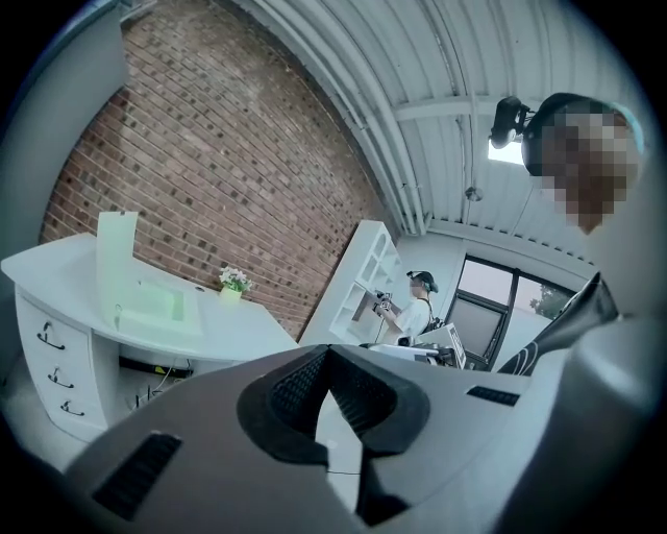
Assess if pixel column 361, row 172 is at a larger distance from the camera than pixel column 300, row 225. True or false?
True
Please report the distance between the lens and pixel column 265, row 265.
About 1.09 meters
How far back from the lens is pixel column 247, row 271?
About 1.01 meters
Give me the range from the camera to pixel column 362, row 214.
About 1.77 meters
How far into the scene is pixel column 410, row 269, counting from the camera?
About 2.45 meters
Give me the depth of pixel column 299, row 152.
About 1.01 meters
